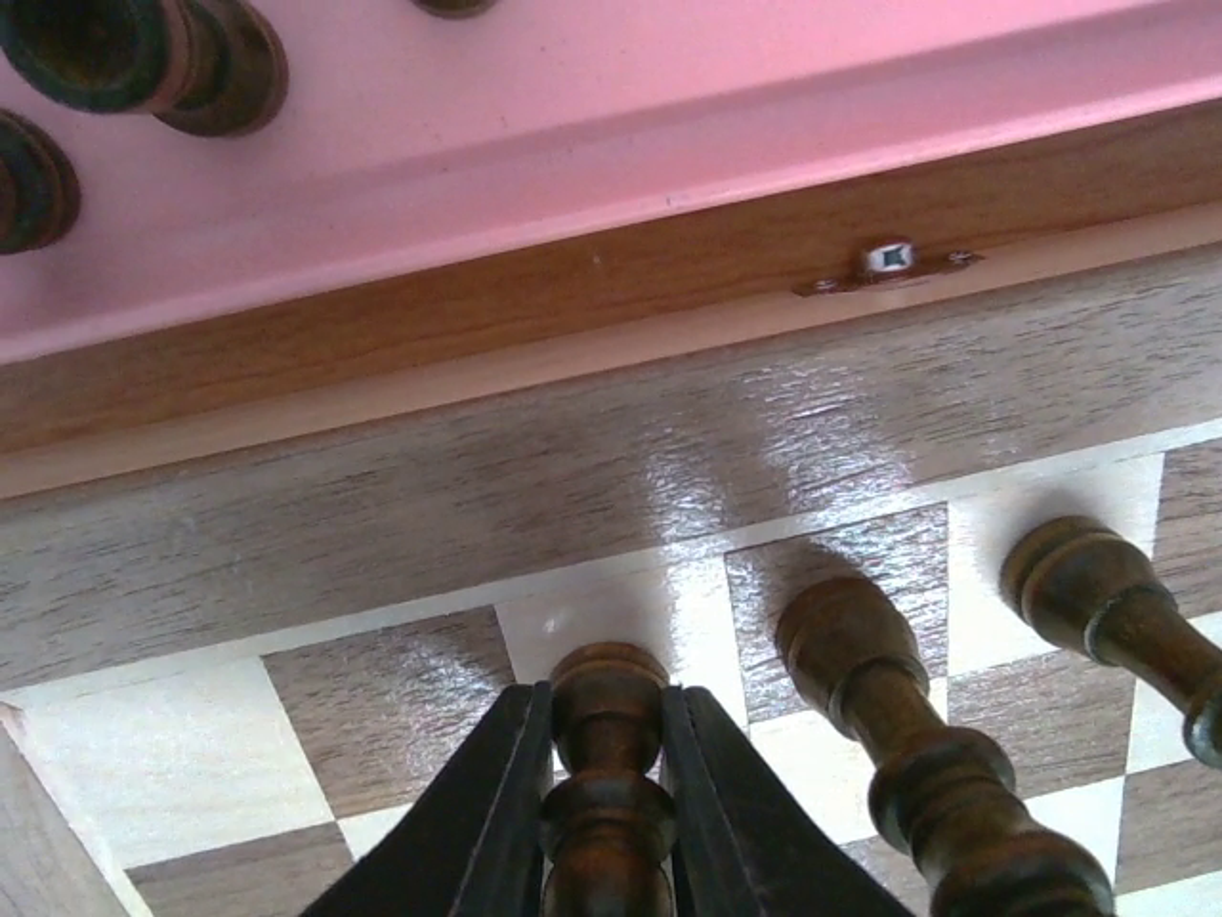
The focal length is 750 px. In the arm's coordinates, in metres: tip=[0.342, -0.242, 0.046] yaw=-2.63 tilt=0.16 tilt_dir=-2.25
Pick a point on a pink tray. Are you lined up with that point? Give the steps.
Pink tray: at (430, 142)
Where the gripper would land: (609, 731)
Offset right in the image ~ -0.019 m
Offset up in the image ~ 0.070 m
Image right, in the arm's axes = (cos(yaw), sin(yaw)) = (cos(-2.63), sin(-2.63)) = (-0.872, -0.490)
Image up, in the arm's axes = (-sin(yaw), cos(yaw)) = (0.490, -0.872)
Move = offset right * image right + offset up * image up = -0.019 * (-0.872, -0.490) + 0.070 * (0.490, -0.872) = (0.051, -0.052) m
Goal = tip + move = (0.342, -0.242) + (0.051, -0.052) = (0.393, -0.294) m
Distance to move = sqrt(0.051**2 + (-0.052)**2) = 0.073 m
Lined up (within 0.02 m)? 0.073 >= 0.02, so no
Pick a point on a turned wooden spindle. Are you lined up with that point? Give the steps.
Turned wooden spindle: at (944, 803)
Where the gripper would land: (609, 731)
Offset right in the image ~ 0.027 m
Offset up in the image ~ 0.011 m, ignoring height (the point only appears below the landing spot because of the viewpoint)
Image right, in the arm's axes = (cos(yaw), sin(yaw)) = (cos(-2.63), sin(-2.63)) = (-0.872, -0.490)
Image up, in the arm's axes = (-sin(yaw), cos(yaw)) = (0.490, -0.872)
Move = offset right * image right + offset up * image up = 0.027 * (-0.872, -0.490) + 0.011 * (0.490, -0.872) = (-0.018, -0.023) m
Goal = tip + move = (0.342, -0.242) + (-0.018, -0.023) = (0.324, -0.265) m
Distance to move = sqrt((-0.018)**2 + (-0.023)**2) = 0.029 m
Lined up (within 0.02 m)? 0.029 >= 0.02, so no
